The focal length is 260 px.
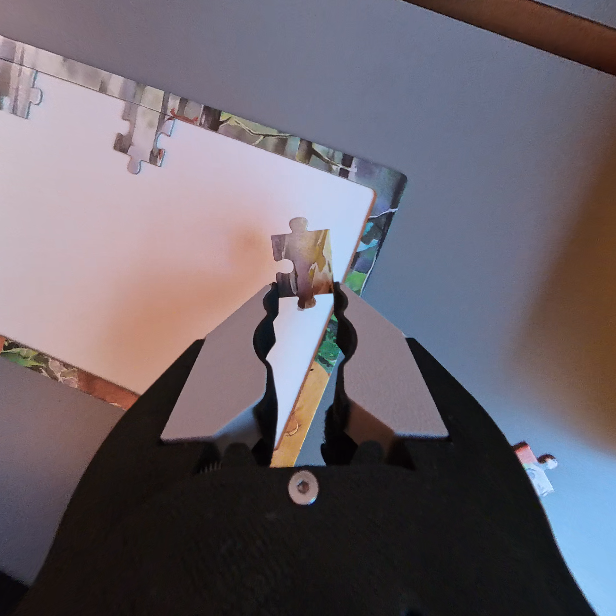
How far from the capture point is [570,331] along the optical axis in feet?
0.507

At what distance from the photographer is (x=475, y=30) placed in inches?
5.61

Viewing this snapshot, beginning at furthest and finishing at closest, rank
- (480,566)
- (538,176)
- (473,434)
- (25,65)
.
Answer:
(25,65)
(538,176)
(473,434)
(480,566)

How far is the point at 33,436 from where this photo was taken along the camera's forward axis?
0.669 ft

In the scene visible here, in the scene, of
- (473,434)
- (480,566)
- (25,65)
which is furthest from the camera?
(25,65)

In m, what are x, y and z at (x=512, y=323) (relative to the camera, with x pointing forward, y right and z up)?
(0.158, 0.125, -0.010)

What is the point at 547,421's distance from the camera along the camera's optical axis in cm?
16.2

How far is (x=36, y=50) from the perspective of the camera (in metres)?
0.169

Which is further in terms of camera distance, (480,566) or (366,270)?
(366,270)

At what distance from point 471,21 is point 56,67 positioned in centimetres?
26.0

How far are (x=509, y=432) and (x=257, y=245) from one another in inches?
7.92

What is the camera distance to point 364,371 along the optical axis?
0.264 feet

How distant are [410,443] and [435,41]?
0.675 feet

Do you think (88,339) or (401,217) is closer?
(401,217)

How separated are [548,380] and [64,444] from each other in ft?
1.137

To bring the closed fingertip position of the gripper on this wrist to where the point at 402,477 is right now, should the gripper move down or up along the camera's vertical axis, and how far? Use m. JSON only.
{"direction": "down", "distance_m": 0.047}

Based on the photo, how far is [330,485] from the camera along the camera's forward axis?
51 mm

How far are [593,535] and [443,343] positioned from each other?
157mm

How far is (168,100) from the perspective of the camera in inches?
6.47

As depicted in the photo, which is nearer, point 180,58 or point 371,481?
point 371,481

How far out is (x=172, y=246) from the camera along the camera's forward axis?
0.175m

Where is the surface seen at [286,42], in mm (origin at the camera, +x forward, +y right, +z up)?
(154, -13, 158)

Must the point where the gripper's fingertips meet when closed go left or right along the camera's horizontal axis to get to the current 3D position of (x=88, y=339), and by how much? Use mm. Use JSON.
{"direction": "left", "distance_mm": 160}

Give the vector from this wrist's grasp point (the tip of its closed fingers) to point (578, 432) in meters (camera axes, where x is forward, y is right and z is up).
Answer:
(0.007, 0.169, -0.090)

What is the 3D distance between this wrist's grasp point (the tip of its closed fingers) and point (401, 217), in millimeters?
73

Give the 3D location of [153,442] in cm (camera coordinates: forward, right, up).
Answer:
(6.2, -3.7, -3.2)

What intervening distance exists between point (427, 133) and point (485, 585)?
18.7 cm
